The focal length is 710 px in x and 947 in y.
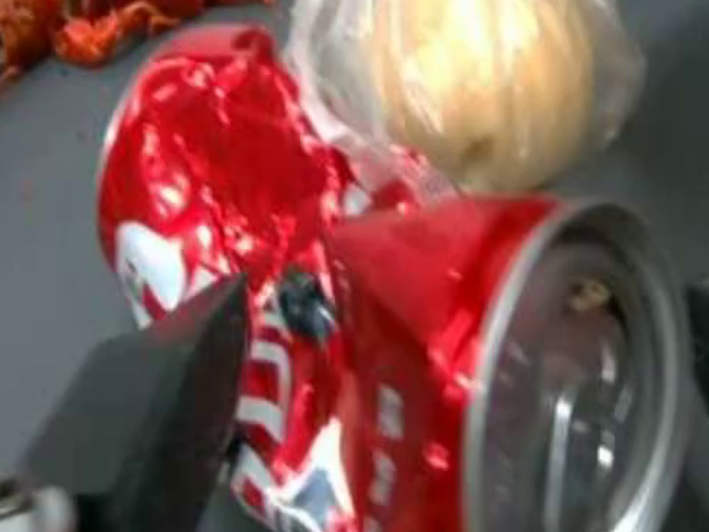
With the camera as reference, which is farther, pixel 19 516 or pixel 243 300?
pixel 243 300

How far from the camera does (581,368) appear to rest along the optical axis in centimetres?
11.1

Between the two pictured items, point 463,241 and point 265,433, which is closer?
point 463,241

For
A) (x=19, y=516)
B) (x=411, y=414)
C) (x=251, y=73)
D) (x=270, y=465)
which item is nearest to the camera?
(x=19, y=516)

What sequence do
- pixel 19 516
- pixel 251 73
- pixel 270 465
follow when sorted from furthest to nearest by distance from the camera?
pixel 251 73
pixel 270 465
pixel 19 516

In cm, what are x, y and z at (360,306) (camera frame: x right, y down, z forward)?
(0.1, 0.5, 11.6)

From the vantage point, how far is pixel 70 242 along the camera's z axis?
0.857 ft

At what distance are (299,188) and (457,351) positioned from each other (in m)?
0.065

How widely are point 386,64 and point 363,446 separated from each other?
0.110m

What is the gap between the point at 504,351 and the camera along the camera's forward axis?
0.099 meters

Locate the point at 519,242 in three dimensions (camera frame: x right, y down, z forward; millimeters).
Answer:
(24, -2, 101)

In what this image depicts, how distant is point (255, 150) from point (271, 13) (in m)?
0.226

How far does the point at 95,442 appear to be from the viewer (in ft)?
0.306

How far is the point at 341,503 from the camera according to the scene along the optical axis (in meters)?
0.119

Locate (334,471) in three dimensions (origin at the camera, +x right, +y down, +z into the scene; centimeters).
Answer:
(-0.3, 2.6, 12.2)

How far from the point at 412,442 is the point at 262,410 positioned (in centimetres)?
4.0

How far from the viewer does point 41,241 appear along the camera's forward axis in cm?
26.6

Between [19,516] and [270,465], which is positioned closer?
[19,516]

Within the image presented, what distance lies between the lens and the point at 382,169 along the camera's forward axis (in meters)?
0.157

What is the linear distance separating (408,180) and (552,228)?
0.196 ft

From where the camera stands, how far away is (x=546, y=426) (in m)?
0.107

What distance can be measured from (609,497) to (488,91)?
0.105 m

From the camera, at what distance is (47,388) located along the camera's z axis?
0.676ft
